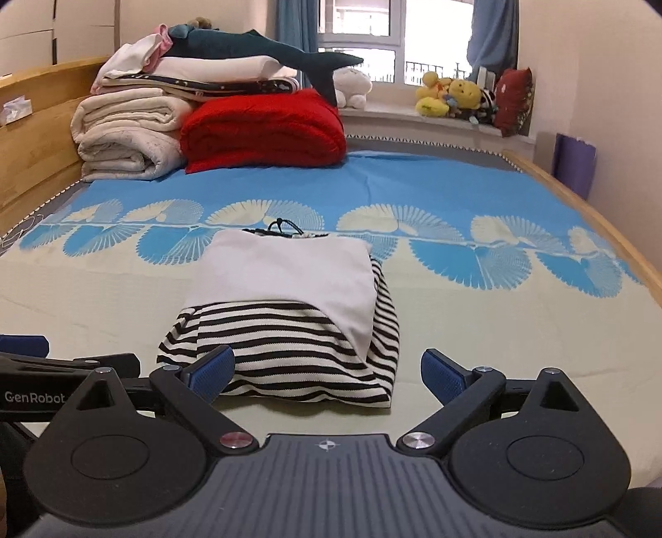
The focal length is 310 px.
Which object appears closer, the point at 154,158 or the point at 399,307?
the point at 399,307

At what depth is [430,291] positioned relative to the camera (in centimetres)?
47.6

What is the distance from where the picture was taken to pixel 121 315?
1.362 ft

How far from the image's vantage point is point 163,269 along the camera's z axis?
52.1 centimetres

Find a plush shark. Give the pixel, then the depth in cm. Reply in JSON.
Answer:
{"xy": [257, 48], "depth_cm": 92.0}

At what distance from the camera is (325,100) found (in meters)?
1.049

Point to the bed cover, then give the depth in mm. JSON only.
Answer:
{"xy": [455, 198], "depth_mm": 803}

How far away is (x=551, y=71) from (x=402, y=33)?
1155 mm

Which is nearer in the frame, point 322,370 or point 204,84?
point 322,370

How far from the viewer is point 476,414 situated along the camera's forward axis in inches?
2.63

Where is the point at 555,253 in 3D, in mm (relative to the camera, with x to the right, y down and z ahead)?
(521, -54, 575)

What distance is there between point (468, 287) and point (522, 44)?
1.676 meters

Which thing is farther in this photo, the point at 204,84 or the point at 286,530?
the point at 204,84

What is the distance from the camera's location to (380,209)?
2.390ft

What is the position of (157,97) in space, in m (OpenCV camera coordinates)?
(-0.647, -0.673, 0.879)

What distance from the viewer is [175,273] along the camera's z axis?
0.509 meters

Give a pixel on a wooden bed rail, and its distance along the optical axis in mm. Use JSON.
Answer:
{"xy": [579, 207], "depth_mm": 754}

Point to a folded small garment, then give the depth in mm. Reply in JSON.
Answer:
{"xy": [289, 315], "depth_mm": 323}

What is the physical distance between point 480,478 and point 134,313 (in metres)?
0.509

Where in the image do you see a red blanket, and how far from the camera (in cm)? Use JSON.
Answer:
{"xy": [264, 128], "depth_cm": 89.8}

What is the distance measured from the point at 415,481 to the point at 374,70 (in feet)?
8.050

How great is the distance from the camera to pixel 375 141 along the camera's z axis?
132.4cm
